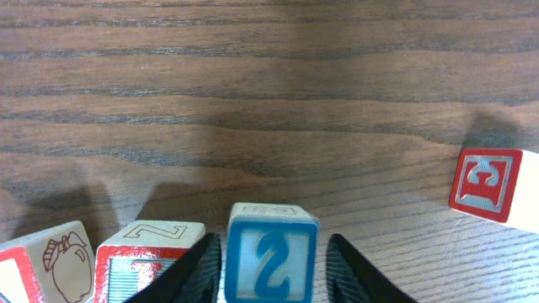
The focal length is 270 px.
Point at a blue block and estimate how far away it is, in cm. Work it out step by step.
Location: (272, 230)
Endpoints: (227, 252), (314, 256)
Span in the image = √((314 - 227)² + (256 - 252)²) = 87 px
Actual span ≈ 2.9 cm
Depth = focal length · actual span / span in the image = 270 · 2.9 / 87 = 9.0 cm
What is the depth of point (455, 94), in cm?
13.1
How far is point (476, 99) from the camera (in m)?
0.132
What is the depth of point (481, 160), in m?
0.118
